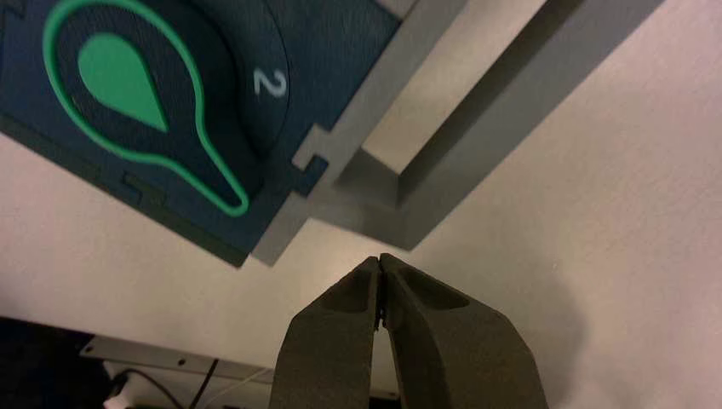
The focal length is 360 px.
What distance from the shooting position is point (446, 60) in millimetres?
174

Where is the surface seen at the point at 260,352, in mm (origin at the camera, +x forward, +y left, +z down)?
(318, 87, 132)

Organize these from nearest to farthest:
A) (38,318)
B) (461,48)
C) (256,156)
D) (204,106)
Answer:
(204,106), (256,156), (461,48), (38,318)

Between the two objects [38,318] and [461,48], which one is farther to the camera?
[38,318]

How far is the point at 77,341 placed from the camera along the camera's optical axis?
1.706 ft

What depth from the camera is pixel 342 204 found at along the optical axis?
12.4 centimetres

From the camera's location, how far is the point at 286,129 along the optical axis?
0.113 metres

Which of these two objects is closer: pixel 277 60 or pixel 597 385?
pixel 277 60

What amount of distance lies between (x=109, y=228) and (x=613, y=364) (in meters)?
0.384

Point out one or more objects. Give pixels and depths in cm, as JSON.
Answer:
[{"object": "knob", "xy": [128, 95], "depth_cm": 9.1}, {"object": "handle", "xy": [478, 145], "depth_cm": 10.7}]

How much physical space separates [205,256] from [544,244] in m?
0.232

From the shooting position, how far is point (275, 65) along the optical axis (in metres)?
0.103

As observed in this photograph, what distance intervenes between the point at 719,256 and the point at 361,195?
22.2cm

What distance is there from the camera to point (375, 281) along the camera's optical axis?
110 mm

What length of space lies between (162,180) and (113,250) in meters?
0.199

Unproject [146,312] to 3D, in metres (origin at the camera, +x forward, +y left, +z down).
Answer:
(0.314, 0.186, 0.096)

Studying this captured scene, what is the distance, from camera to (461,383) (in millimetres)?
69

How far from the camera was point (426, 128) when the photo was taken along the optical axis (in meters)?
0.193
